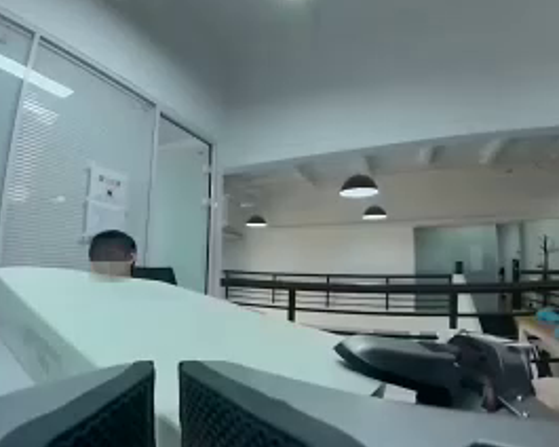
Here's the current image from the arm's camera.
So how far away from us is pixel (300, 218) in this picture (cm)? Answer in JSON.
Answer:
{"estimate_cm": 662.5}
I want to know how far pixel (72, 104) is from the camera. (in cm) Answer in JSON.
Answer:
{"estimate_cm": 139.6}
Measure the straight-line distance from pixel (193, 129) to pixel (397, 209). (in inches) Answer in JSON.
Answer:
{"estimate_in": 224.9}
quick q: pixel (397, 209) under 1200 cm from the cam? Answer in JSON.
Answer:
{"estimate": true}
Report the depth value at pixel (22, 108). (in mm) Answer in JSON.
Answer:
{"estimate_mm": 1102}
